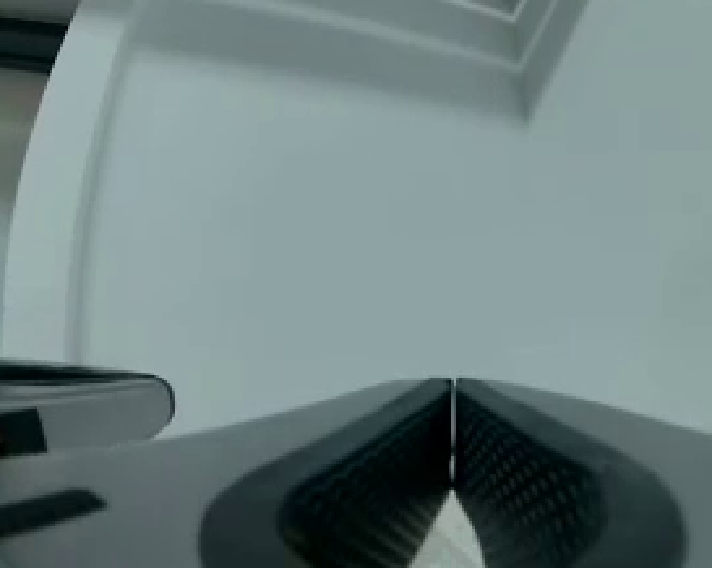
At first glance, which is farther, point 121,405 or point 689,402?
point 689,402

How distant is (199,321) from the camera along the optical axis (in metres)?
0.598

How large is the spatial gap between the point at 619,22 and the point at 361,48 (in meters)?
0.525

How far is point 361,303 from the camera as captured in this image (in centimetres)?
67.6

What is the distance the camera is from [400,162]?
708 millimetres

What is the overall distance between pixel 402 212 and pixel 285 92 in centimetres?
30.0

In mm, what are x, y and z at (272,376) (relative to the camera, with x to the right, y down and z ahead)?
(-128, 142, 627)

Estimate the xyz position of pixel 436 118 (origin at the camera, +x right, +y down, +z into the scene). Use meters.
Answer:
(0.156, -0.334, 0.737)

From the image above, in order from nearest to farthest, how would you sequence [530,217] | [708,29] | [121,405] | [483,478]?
[483,478]
[121,405]
[708,29]
[530,217]

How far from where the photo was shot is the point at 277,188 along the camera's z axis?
637 millimetres

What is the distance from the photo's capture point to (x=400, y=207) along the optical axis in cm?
70.6

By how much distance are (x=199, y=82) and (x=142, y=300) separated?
35.3 cm

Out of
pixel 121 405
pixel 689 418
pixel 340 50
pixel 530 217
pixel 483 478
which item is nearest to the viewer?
pixel 483 478

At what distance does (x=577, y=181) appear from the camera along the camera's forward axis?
0.689 m

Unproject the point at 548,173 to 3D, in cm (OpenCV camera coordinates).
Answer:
(41.9, -23.4, 76.6)

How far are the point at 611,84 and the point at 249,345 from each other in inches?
31.15

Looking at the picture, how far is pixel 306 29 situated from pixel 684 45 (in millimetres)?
690

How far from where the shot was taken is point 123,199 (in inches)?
22.36

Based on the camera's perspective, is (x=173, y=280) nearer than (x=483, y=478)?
No

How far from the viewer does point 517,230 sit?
2.584ft

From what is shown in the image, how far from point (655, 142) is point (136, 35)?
90.8 cm

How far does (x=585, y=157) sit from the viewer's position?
2.175ft
